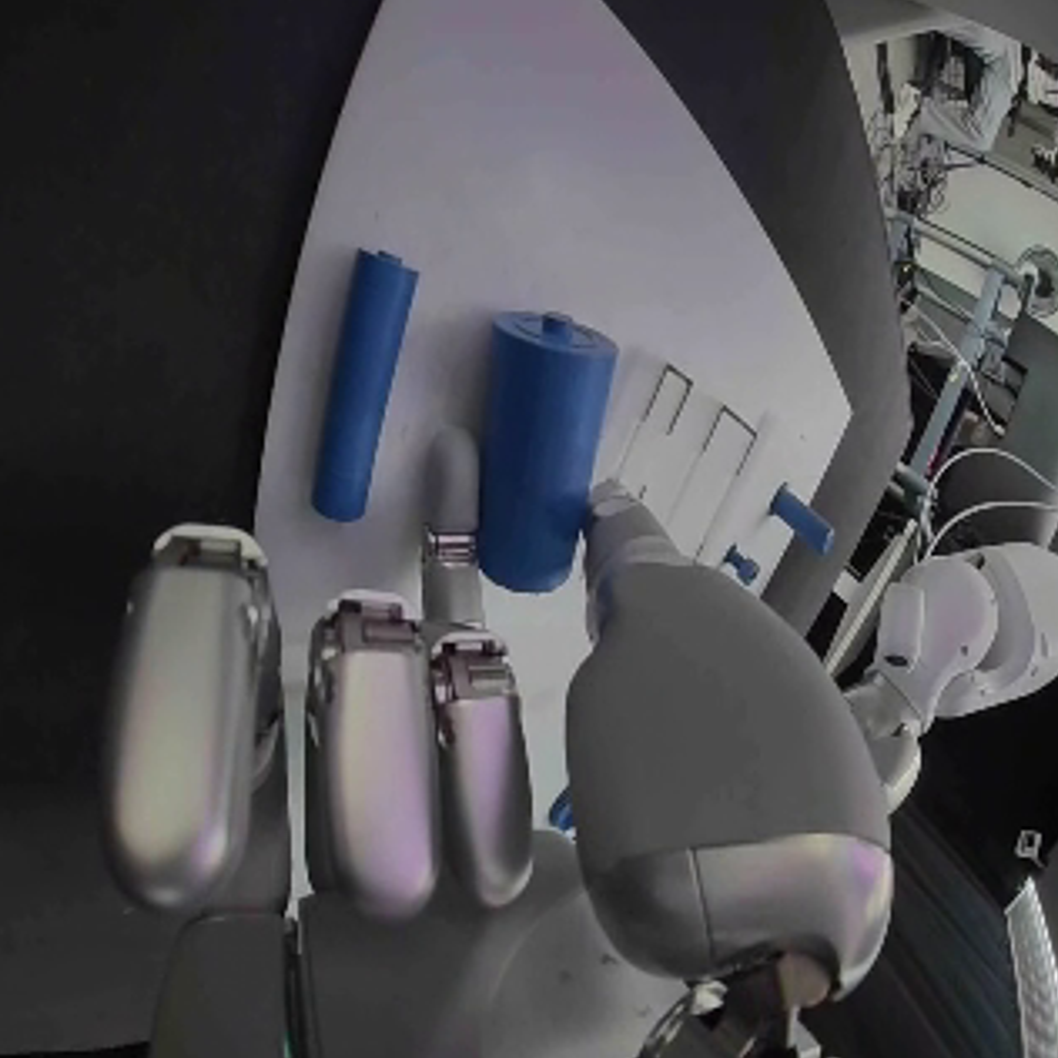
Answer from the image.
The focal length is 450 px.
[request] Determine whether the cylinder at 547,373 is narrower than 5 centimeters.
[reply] yes
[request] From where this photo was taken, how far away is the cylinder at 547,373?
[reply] The camera is 10.1 centimeters from the cylinder at 547,373.
